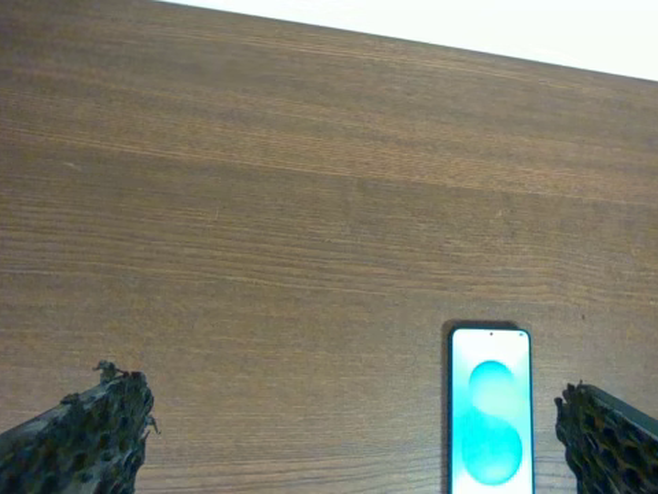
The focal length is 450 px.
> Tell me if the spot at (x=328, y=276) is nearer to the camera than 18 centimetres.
no
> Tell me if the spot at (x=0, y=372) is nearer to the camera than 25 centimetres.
no
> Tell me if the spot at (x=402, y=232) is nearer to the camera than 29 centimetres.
no
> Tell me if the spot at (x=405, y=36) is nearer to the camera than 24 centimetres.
no
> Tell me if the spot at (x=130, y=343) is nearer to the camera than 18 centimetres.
no
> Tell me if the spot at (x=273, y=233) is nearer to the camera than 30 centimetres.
no
